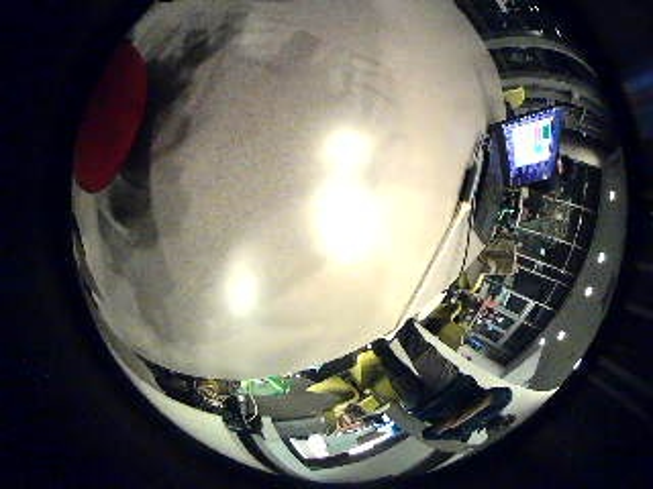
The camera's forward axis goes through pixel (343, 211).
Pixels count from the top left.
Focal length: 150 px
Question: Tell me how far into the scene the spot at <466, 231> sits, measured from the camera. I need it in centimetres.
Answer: Somewhere near 26.3 centimetres.

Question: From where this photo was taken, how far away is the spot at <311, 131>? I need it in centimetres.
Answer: It's 8.6 centimetres away.

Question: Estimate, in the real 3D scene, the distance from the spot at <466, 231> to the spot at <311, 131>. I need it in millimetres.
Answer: Estimated: 337 millimetres.

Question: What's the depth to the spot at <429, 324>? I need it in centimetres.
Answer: Looks like 185.1 centimetres.

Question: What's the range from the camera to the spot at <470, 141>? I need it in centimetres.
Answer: Approximately 20.4 centimetres.

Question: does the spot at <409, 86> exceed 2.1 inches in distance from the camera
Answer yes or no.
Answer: Yes

